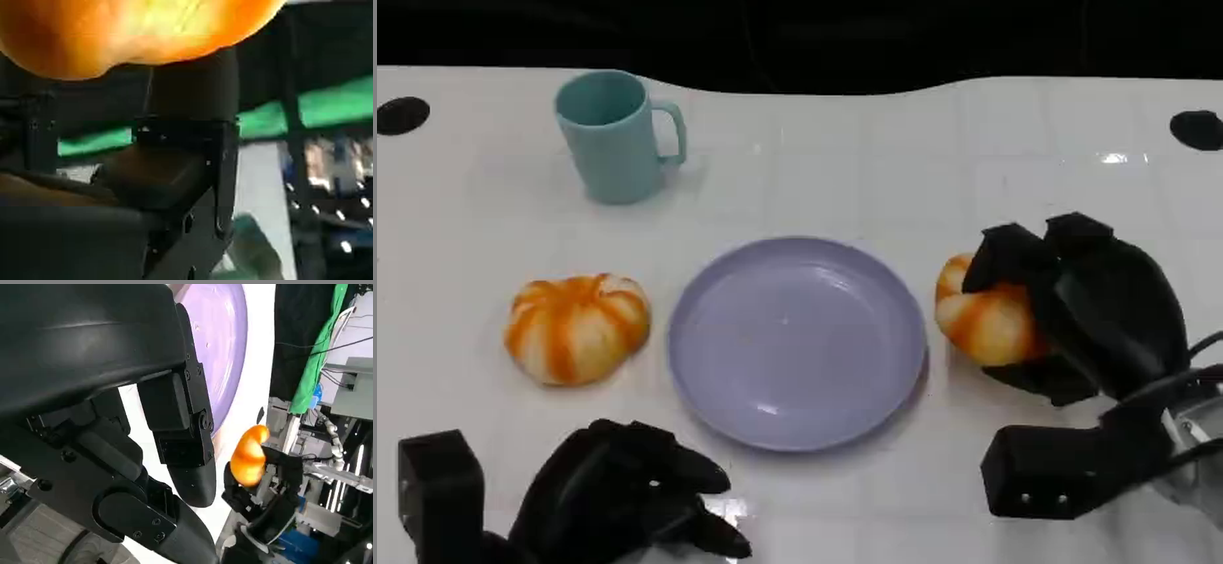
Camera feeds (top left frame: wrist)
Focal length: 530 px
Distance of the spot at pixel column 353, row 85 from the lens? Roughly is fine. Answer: 80 centimeters
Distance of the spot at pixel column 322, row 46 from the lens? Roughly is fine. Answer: 79 centimeters
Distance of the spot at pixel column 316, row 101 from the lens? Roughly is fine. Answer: 79 centimeters
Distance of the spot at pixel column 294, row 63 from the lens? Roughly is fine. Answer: 78 centimeters
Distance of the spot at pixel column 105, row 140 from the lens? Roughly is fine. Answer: 73 centimeters
